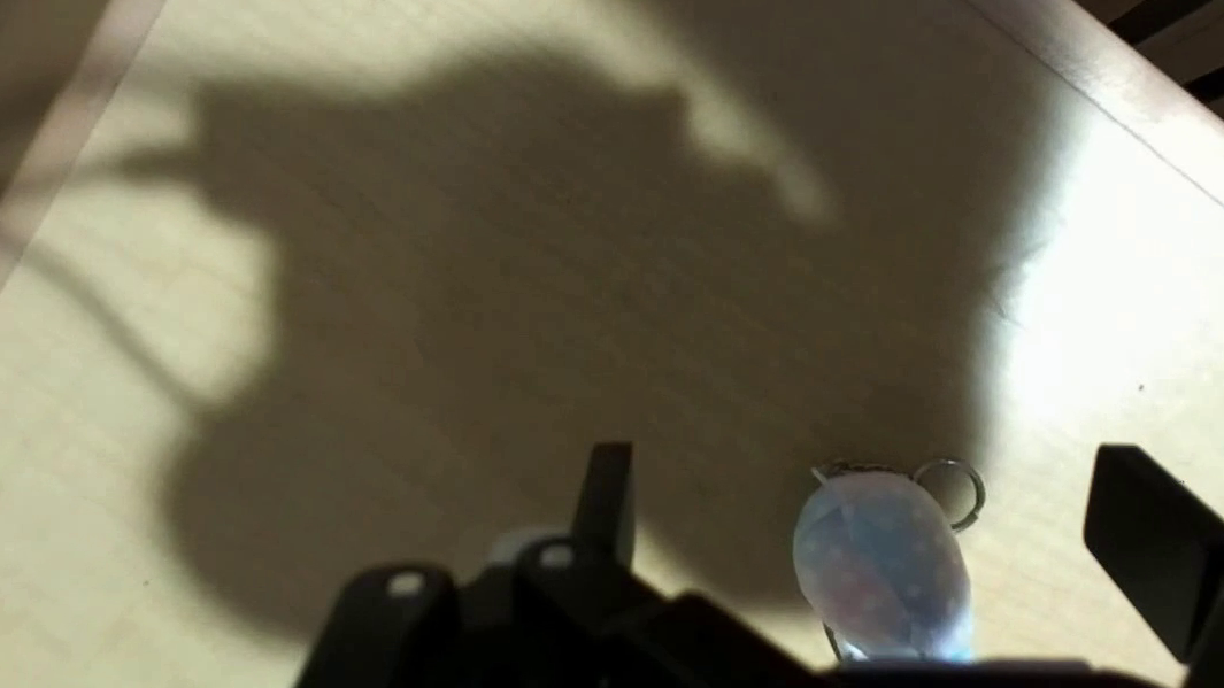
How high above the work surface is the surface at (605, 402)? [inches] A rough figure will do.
0 inches
